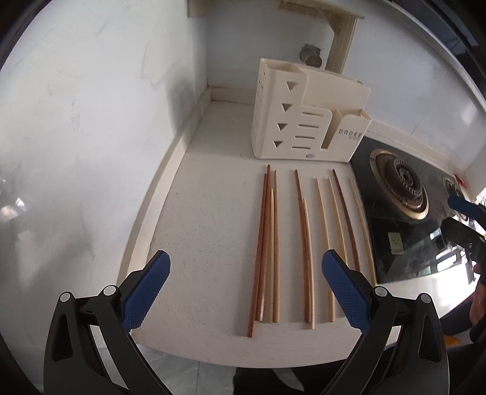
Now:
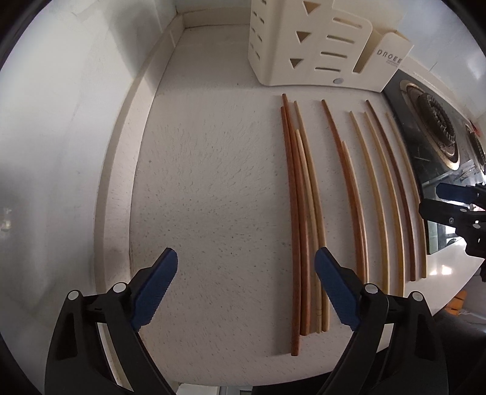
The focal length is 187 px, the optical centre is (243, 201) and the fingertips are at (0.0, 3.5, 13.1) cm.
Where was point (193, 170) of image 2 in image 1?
[202, 204]
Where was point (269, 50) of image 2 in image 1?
[261, 135]
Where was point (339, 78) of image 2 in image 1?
[310, 153]
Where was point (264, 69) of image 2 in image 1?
[258, 146]
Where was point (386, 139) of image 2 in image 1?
[342, 197]
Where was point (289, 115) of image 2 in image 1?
[269, 179]
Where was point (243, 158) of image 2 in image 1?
[235, 202]
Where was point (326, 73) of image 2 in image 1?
[300, 150]
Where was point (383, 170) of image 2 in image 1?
[335, 219]
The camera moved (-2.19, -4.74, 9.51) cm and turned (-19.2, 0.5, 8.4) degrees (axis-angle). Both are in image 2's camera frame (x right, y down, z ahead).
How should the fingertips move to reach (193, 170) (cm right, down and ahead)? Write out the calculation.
In image 1: (202, 204)
Lens distortion: small
Without the rotation = (202, 204) rotated by (19.2, -0.5, -8.4) degrees = (194, 146)
Disparity in y = 146 - 170 = -24 px
Pixels from centre = 146 - 201 = -55 px
Depth = (focal length · move down - pixels from centre · move ahead) / disparity = (187 · (-4.74) - (-55) · 9.51) / (-24) = (-886.38 - (-523.05)) / (-24) = -363.33 / (-24) = 15.1 cm
Right of the camera ≈ -4.3 cm
Down from the camera ≈ -2.6 cm
From the fingertips = (right, down, depth) - fingertips = (-4.3, -2.6, 15.1) - (0.0, 3.5, 13.1) = (-4.3, -6.1, 2.0) cm
Between the fingers? no
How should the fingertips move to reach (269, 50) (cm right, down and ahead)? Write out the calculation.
In image 1: (261, 135)
Lens distortion: too large to triangulate
Depth by eye ≈ 13.9 cm
Right of the camera ≈ 2.6 cm
Down from the camera ≈ -15.0 cm
From the fingertips = (right, down, depth) - fingertips = (2.6, -15.0, 13.9) - (0.0, 3.5, 13.1) = (2.6, -18.5, 0.8) cm
Between the fingers? no
